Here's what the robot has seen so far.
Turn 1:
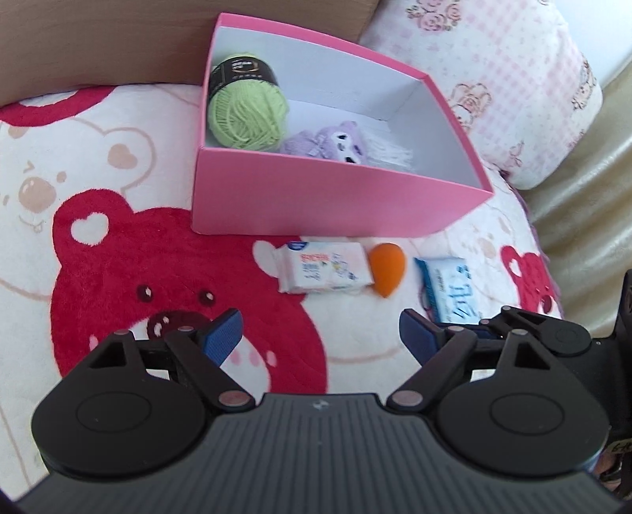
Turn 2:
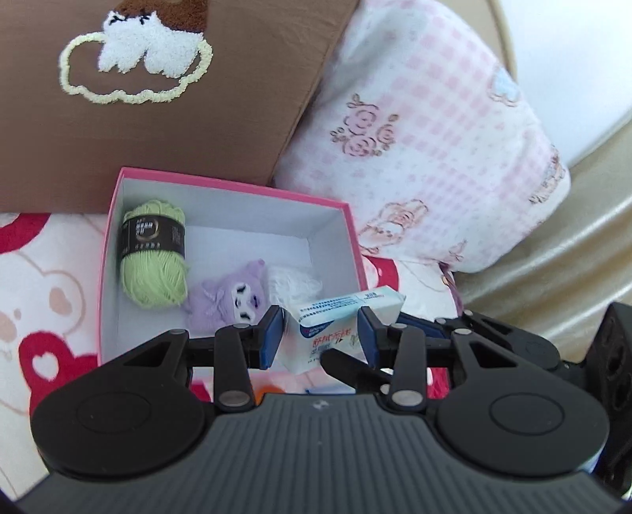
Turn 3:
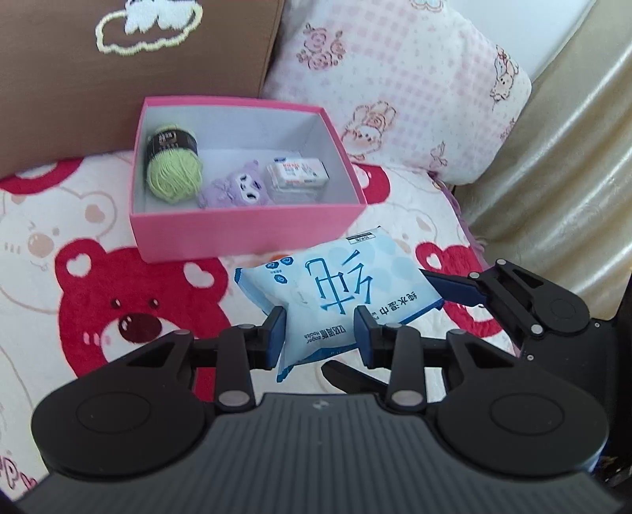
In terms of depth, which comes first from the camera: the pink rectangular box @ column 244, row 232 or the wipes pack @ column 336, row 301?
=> The wipes pack.
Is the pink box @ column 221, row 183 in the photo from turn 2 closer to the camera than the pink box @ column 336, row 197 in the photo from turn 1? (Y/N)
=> N.
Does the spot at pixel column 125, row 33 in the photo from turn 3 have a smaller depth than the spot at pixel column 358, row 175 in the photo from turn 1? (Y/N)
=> N.
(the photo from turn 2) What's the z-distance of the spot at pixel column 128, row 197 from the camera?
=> Around 0.283 meters.
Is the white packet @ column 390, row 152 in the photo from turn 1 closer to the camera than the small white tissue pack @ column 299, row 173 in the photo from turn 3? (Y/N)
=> Y.
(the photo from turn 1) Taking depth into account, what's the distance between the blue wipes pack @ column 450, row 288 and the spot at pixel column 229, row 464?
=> Around 0.318 meters.
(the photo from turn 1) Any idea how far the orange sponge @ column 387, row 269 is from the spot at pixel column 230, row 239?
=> Around 0.148 meters.
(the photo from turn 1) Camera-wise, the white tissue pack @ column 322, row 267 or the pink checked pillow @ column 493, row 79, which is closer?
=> The white tissue pack.
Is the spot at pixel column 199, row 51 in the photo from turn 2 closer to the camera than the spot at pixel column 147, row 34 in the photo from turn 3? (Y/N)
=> Y.
